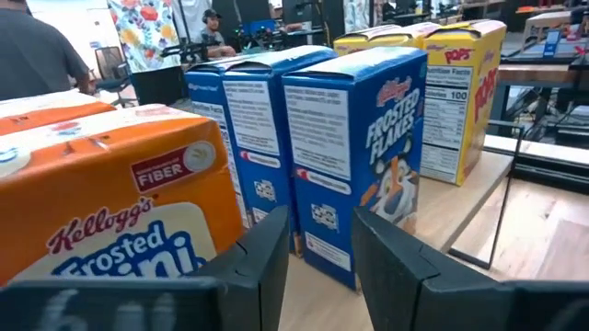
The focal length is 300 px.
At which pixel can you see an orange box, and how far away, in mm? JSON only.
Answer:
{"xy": [110, 211], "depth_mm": 74}

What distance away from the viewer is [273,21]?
400.9cm

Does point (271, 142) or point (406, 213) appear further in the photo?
point (406, 213)

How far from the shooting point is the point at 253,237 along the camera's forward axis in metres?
0.078

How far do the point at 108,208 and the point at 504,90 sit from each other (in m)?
1.708

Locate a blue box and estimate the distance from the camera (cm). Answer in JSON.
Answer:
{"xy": [354, 156], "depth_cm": 12.8}

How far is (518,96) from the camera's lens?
67.64 inches

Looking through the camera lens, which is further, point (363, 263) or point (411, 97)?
point (411, 97)

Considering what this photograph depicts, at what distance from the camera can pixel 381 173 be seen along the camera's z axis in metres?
0.149

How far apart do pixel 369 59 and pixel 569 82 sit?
60.01 inches

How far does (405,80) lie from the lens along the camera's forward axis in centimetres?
14.5

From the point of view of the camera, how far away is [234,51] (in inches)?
132.97

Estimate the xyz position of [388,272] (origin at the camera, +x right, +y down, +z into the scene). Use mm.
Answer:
(22, 25, 72)

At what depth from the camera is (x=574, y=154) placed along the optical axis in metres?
0.563

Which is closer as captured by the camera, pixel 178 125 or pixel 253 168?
pixel 178 125

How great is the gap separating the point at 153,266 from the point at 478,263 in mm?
387

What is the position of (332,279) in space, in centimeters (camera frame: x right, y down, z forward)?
(2.2, 6.7, 17.8)

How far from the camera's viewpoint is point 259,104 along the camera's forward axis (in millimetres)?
154

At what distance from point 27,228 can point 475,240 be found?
45.4 centimetres
